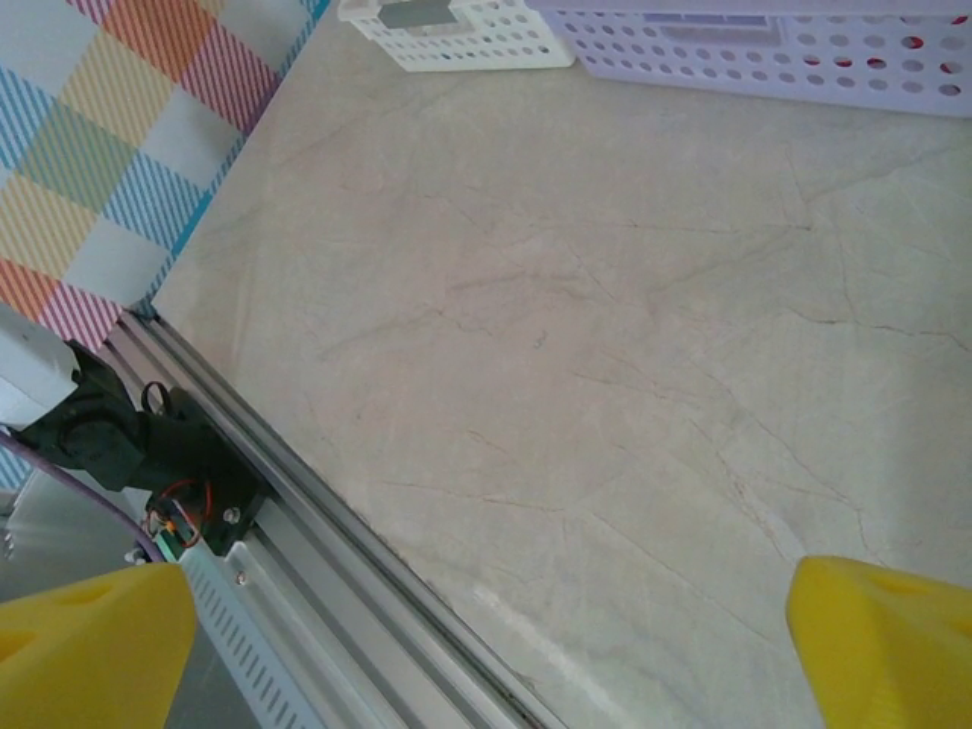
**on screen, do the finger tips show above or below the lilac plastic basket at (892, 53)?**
Below

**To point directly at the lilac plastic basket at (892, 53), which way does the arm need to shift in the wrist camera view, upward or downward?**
Up

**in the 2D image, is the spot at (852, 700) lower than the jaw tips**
Yes

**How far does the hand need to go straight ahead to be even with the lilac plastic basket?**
24.0 cm

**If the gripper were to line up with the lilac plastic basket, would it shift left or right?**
Right

